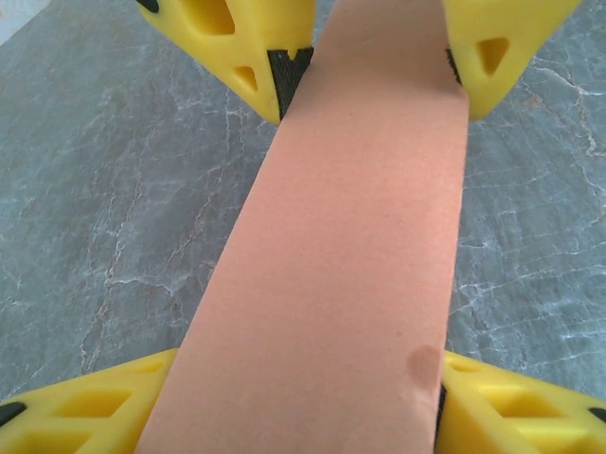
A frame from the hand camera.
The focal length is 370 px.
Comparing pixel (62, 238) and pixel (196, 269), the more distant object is pixel (62, 238).
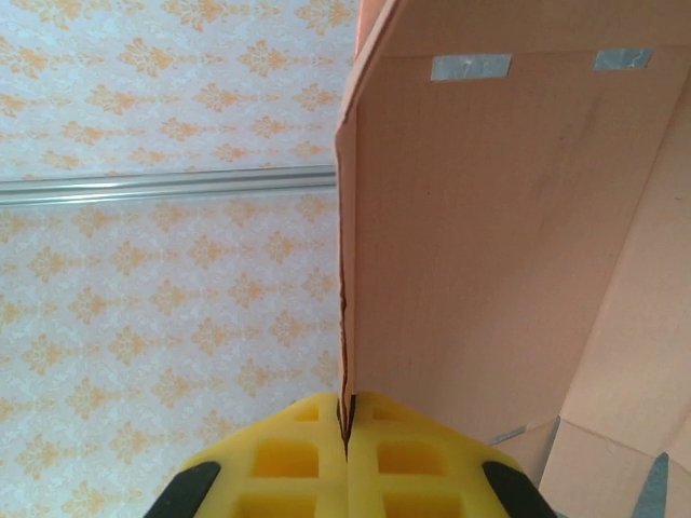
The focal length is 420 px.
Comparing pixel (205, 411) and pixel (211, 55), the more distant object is pixel (205, 411).
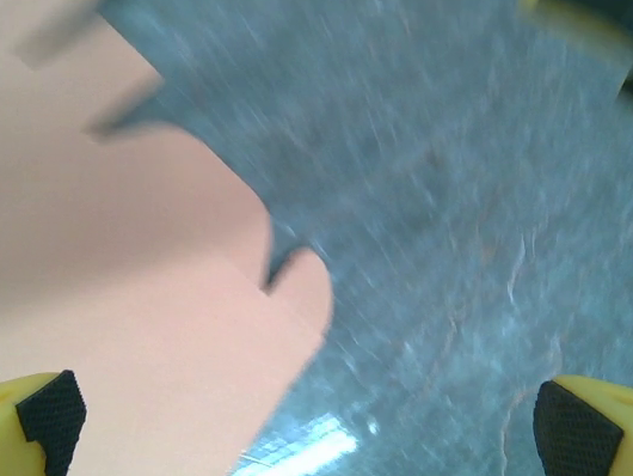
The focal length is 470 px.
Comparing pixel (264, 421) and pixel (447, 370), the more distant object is pixel (447, 370).
